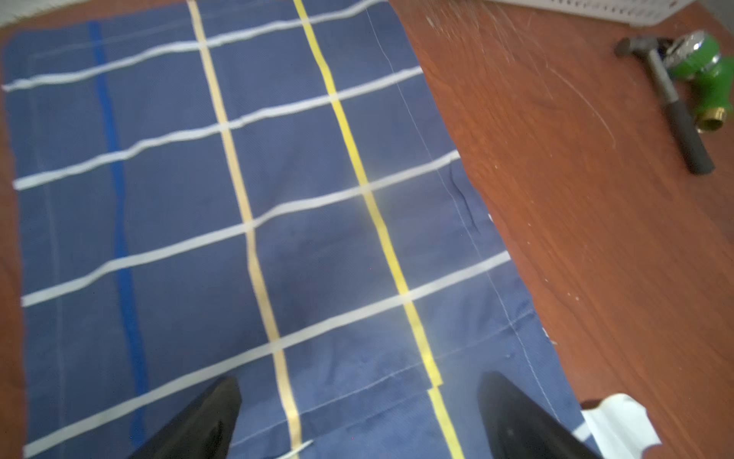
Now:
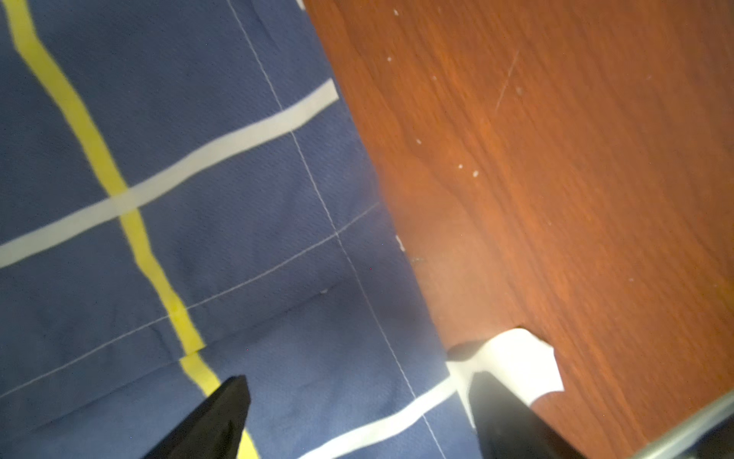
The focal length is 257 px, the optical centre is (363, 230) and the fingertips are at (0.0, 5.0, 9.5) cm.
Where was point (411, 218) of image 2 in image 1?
[547, 319]
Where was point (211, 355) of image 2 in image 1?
[445, 391]
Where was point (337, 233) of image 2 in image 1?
[511, 323]
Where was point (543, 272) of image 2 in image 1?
[626, 358]
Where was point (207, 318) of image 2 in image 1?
[445, 366]
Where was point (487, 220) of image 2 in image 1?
[587, 323]
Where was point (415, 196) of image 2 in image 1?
[549, 307]
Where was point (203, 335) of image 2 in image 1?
[442, 376]
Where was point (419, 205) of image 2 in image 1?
[552, 312]
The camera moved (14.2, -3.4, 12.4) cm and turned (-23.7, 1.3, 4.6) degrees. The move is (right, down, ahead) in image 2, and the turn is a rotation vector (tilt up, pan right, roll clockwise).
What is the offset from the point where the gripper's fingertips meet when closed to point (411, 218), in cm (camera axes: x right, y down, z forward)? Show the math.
Same point in image 1: (547, 319)
Lens distortion: small
With the camera's turn undone = (547, 319) rotated by (23.7, -1.3, -4.6) degrees = (533, 195)
Shift in x = 533 − 411 = 122 px
Pixels from centre = 533 − 363 = 170 px
Depth = (focal length × move right − pixels from centre × move ahead) / shift = (257 × 14.2 − 170 × 12.4) / 122 = (3649.4 − 2108) / 122 = 1541.4 / 122 = 12.6 cm
Right of the camera = (x − centre x) × depth / focal length = (411 − 363) × 12.6 / 257 = 2.4 cm
Down from the camera = (y − centre y) × depth / focal length = (218 − 230) × 12.6 / 257 = -0.6 cm
From the fingertips = (right, down, depth) − fingertips = (2.4, -0.6, 12.6) − (0.0, 5.0, 9.5) = (2.4, -5.6, 3.1) cm
Between the fingers? no
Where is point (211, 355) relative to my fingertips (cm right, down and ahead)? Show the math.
Same point in image 1: (445, 391)
Lens distortion: small
With the camera's turn undone = (445, 391) rotated by (23.7, -1.3, -4.6) degrees = (435, 262)
Shift in x = 435 − 211 = 224 px
Pixels from centre = 435 − 363 = 72 px
Depth = (focal length × move right − pixels from centre × move ahead) / shift = (257 × 14.2 − 72 × 12.4) / 224 = (3649.4 − 892.8) / 224 = 2756.6 / 224 = 12.3 cm
Right of the camera ≈ -7.3 cm
Down from the camera ≈ 5.6 cm
From the fingertips = (right, down, depth) − fingertips = (-7.3, 5.6, 12.3) − (0.0, 5.0, 9.5) = (-7.3, 0.6, 2.8) cm
Between the fingers? no
